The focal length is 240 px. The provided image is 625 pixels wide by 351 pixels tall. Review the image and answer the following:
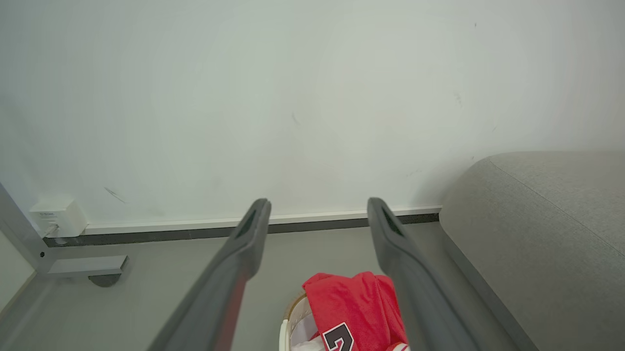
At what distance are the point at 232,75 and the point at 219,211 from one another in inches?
14.86

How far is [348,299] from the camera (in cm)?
43.0

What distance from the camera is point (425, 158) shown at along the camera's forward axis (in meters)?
0.706

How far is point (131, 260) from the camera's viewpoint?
2.107ft

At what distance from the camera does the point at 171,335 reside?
53mm

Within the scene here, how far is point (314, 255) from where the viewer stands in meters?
0.706

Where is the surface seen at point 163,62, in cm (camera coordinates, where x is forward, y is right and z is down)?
(46.9, -30.2, -24.9)

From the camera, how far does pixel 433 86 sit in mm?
588

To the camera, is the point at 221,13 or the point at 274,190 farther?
the point at 274,190

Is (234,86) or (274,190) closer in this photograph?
(234,86)

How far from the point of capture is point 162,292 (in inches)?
22.66

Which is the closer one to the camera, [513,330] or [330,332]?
[330,332]

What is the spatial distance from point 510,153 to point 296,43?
0.571 m

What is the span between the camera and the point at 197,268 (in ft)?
2.098

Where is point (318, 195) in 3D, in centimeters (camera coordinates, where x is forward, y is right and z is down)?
(71.9, 1.6, 2.8)

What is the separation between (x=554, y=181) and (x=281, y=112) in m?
0.591

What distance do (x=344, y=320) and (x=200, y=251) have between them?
1.558 feet

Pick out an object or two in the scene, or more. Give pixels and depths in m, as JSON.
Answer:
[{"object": "clothing", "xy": [354, 304], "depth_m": 0.425}]
